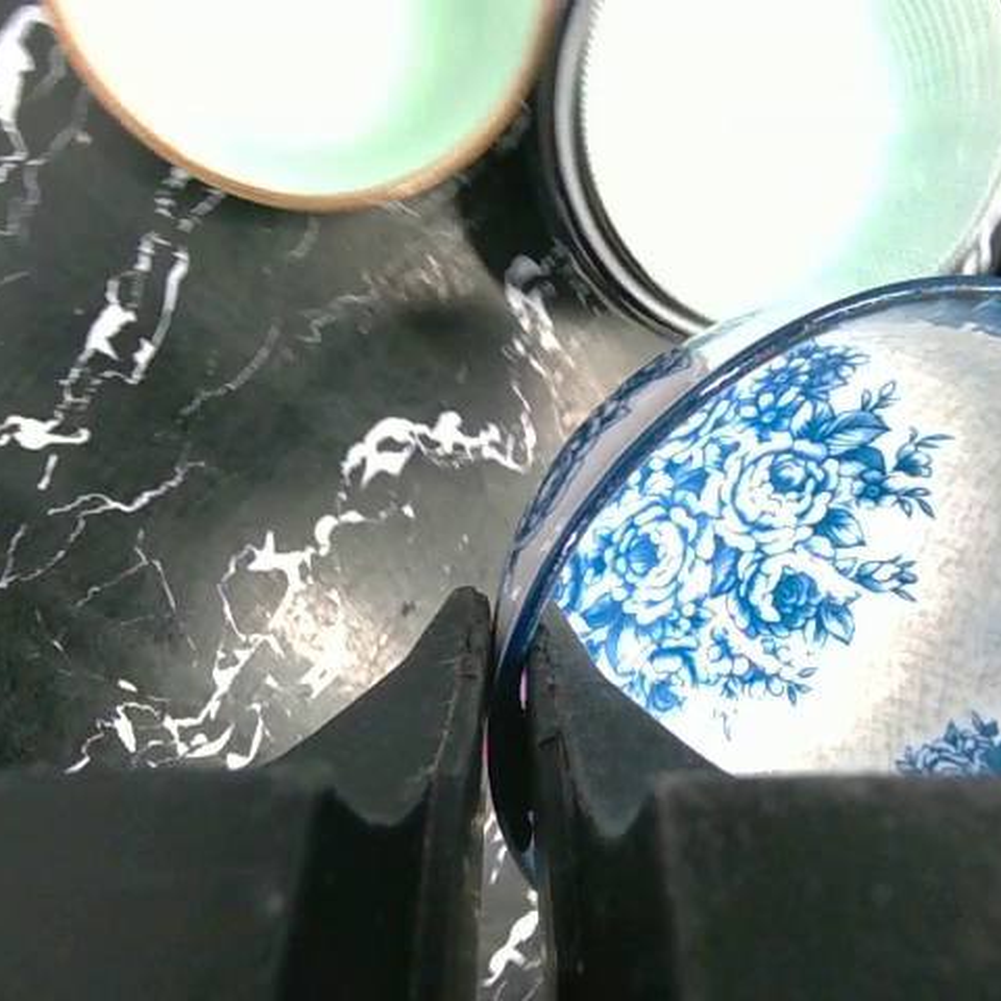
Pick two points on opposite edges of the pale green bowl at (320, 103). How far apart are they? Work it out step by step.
Physical span ≈ 9.6 cm
Edge pixels: (105, 105), (520, 105)
Span in the image = 520 - 105 = 415 px
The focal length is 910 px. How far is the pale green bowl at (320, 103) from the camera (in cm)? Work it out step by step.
Distance = focal length · physical span / span in the image = 910 · 9.6 / 415 = 21.1 cm
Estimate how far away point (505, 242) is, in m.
0.297
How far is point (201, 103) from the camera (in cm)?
22.0
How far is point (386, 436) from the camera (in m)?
0.300
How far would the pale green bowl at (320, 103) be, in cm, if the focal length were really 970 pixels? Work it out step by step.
Distance = focal length · physical span / span in the image = 970 · 9.6 / 415 = 22.4 cm
